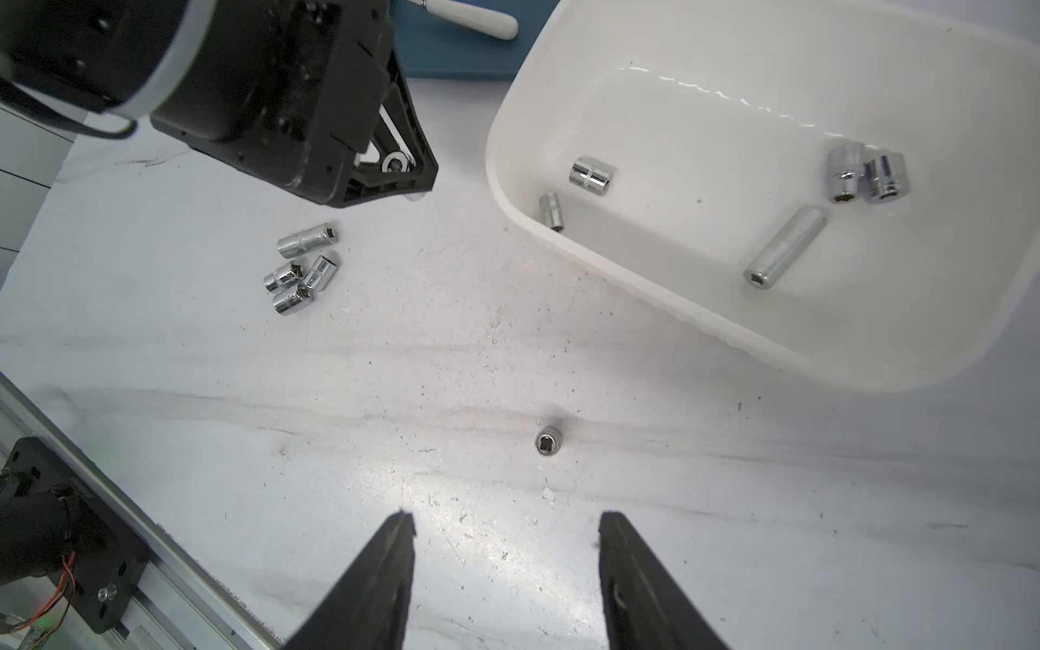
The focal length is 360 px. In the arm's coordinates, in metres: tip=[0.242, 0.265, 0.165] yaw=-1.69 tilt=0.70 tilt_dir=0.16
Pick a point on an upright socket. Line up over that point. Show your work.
Upright socket: at (545, 442)
Going straight down, the gripper lands at: (561, 457)
Error right in the picture ~ -0.008 m
Error up in the picture ~ 0.010 m
Picture right, in the arm's axes = (cos(yaw), sin(yaw)) = (cos(-1.69), sin(-1.69)) = (-0.119, -0.993)
Picture up, in the arm's axes = (-sin(yaw), cos(yaw)) = (0.993, -0.119)
Move = error right * picture right + error up * picture up = -0.008 * (-0.119, -0.993) + 0.010 * (0.993, -0.119) = (0.011, 0.007) m
Target = tip + move = (0.242, 0.265) + (0.011, 0.007) = (0.253, 0.272) m
Distance to move = sqrt(0.011**2 + 0.007**2) = 0.013 m
Already lined up (within 0.02 m)? 0.013 < 0.02, so yes
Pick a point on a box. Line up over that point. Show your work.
Box: at (681, 163)
Going straight down, the gripper lands at: (561, 457)
Error right in the picture ~ 0.085 m
Error up in the picture ~ 0.182 m
Picture right, in the arm's axes = (cos(yaw), sin(yaw)) = (cos(-1.69), sin(-1.69)) = (-0.119, -0.993)
Picture up, in the arm's axes = (-sin(yaw), cos(yaw)) = (0.993, -0.119)
Move = error right * picture right + error up * picture up = 0.085 * (-0.119, -0.993) + 0.182 * (0.993, -0.119) = (0.171, -0.106) m
Target = tip + move = (0.242, 0.265) + (0.171, -0.106) = (0.413, 0.159) m
Distance to move = sqrt(0.171**2 + (-0.106)**2) = 0.201 m
Already lined up (within 0.02 m)? 0.201 >= 0.02, so no
